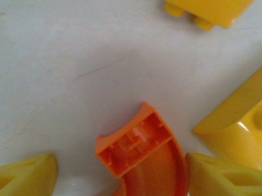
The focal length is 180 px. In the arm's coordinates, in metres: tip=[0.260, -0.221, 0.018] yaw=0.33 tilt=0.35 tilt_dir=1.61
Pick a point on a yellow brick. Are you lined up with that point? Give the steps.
Yellow brick: pixel (209, 2)
Spot straight below the gripper: (119, 162)
Gap right in the image ≈ 0.036 m
Gap up in the image ≈ 0.074 m
Image right, in the arm's axes = (cos(yaw), sin(yaw)) = (cos(0.33), sin(0.33)) = (0.946, 0.324)
Image up, in the arm's axes = (-sin(yaw), cos(yaw)) = (-0.324, 0.946)
Move = gap right × image right + gap up × image up = 0.036 × (0.946, 0.324) + 0.074 × (-0.324, 0.946) = (0.010, 0.082) m
Target = tip + move = (0.260, -0.221) + (0.010, 0.082) = (0.270, -0.139) m
Distance to move = √(0.010² + 0.082²) = 0.083 m
Lined up (within 0.02 m)? 0.083 ≥ 0.02, so no
